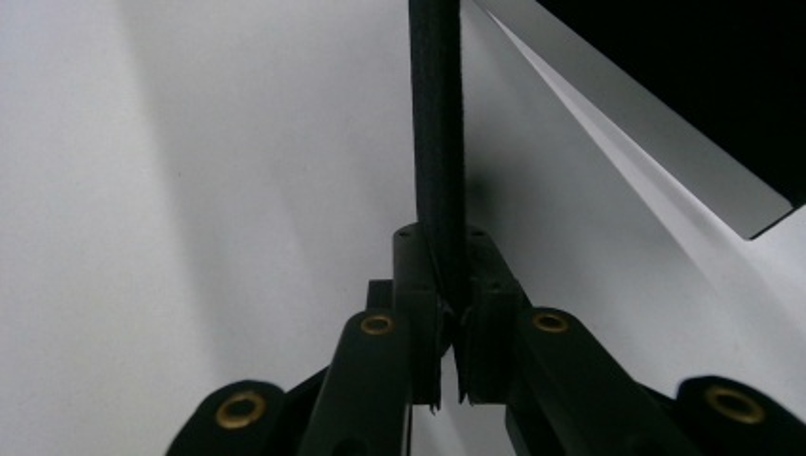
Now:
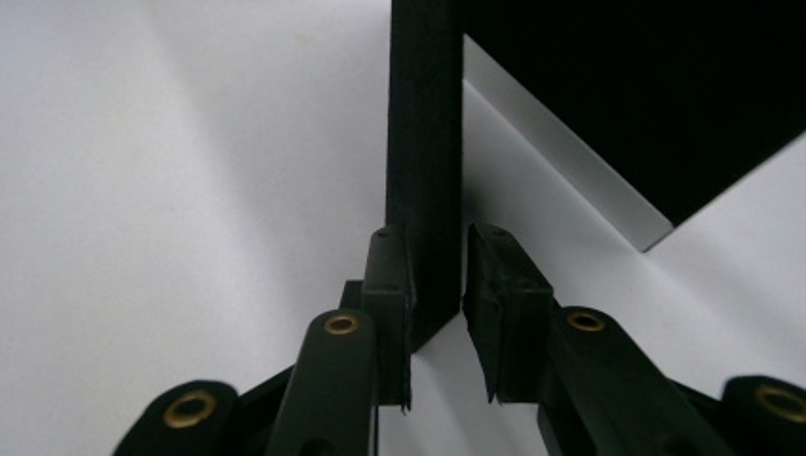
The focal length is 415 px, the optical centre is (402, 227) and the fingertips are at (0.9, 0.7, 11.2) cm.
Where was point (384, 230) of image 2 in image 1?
[407, 229]
